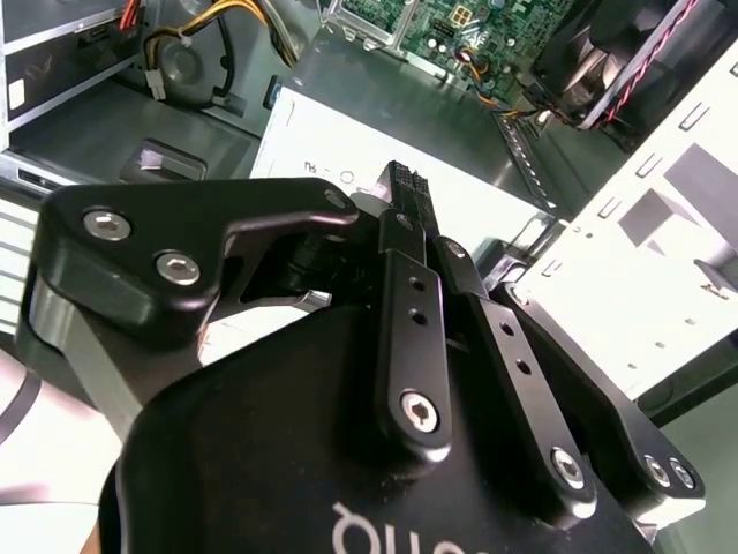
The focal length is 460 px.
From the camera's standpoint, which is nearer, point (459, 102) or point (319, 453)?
point (319, 453)

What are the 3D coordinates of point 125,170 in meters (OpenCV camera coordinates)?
(-0.115, -0.050, 0.216)

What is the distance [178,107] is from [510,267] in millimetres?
267

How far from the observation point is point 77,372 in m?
0.08

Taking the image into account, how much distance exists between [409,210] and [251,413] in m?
0.09

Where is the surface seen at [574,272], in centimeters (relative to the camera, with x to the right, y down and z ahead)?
(19.9, -0.2, 43.5)

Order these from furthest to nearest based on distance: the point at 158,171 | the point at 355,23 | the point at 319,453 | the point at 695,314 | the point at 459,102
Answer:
the point at 695,314, the point at 459,102, the point at 355,23, the point at 158,171, the point at 319,453

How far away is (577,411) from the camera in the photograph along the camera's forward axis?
0.10 m

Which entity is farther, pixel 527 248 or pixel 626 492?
pixel 527 248

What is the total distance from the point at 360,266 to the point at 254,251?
0.03 metres

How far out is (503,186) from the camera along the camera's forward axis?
0.711 feet

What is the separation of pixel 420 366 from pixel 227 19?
0.31m

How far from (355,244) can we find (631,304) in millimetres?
433

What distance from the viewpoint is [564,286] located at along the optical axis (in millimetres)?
446

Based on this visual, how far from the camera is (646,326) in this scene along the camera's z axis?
18.70 inches

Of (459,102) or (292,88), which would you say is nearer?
(292,88)

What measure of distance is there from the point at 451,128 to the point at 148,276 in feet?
0.69

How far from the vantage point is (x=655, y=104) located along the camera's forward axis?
182mm

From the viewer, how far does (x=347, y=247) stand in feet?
0.39

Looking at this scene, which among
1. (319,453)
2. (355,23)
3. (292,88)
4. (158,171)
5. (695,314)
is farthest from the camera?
(695,314)

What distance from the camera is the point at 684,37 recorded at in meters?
0.17

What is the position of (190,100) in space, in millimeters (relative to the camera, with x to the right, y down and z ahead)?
(-131, -130, 338)

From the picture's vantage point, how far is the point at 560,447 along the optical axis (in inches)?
3.03
